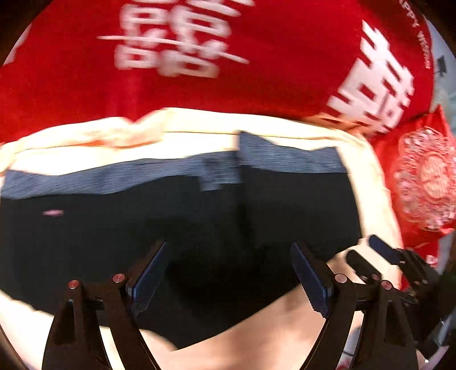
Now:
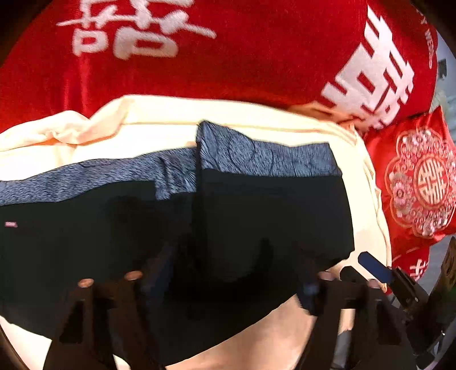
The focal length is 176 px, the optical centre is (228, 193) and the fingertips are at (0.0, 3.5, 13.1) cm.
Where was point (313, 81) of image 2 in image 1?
[321, 95]
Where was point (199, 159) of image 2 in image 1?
[237, 159]
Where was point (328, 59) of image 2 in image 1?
[332, 74]
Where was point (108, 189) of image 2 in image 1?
[157, 183]
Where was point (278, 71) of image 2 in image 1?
[292, 88]
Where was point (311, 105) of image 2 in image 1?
[320, 115]
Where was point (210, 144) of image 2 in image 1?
[248, 147]
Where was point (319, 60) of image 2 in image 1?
[325, 75]
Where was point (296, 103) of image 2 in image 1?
[308, 114]
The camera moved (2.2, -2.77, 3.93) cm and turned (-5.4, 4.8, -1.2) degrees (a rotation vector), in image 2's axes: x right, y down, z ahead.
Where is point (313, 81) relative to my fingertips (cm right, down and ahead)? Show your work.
In image 1: (321, 95)
Lens distortion: too large to triangulate
Depth by eye ≈ 19.1 cm
Right of the camera ≈ 12.2 cm
Down from the camera ≈ -16.0 cm
Offset = (right, down, depth) − fingertips = (12.2, -16.0, 19.1) − (0.0, 3.5, 13.1) = (12.2, -19.5, 6.0) cm
Would closing now pinch that exact spot? no
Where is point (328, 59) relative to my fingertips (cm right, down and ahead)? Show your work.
In image 1: (332, 74)
Lens distortion: too large to triangulate
Depth by eye ≈ 15.0 cm
Right of the camera ≈ 13.1 cm
Down from the camera ≈ -17.6 cm
Offset = (right, down, depth) − fingertips = (13.1, -17.6, 15.0) − (0.0, 3.5, 13.1) = (13.1, -21.1, 1.9) cm
Would closing now pinch that exact spot? no
